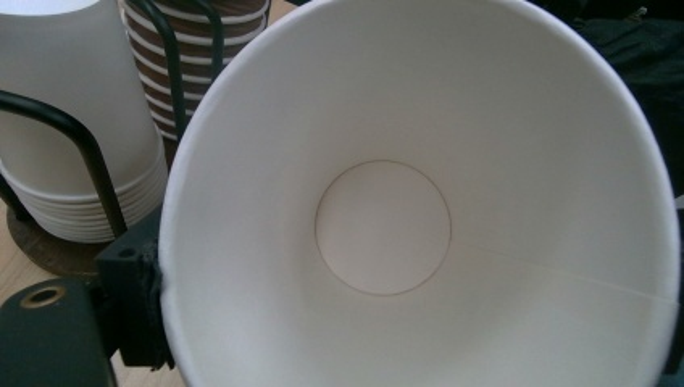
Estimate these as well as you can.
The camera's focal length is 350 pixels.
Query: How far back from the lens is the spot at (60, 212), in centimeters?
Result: 17.9 centimeters.
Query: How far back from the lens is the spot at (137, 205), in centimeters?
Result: 19.9 centimeters.
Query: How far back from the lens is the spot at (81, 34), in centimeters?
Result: 12.9 centimeters.
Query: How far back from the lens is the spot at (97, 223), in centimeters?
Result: 19.1 centimeters.
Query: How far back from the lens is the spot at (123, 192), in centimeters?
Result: 18.4 centimeters.
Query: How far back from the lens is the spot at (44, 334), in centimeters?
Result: 4.9 centimeters.
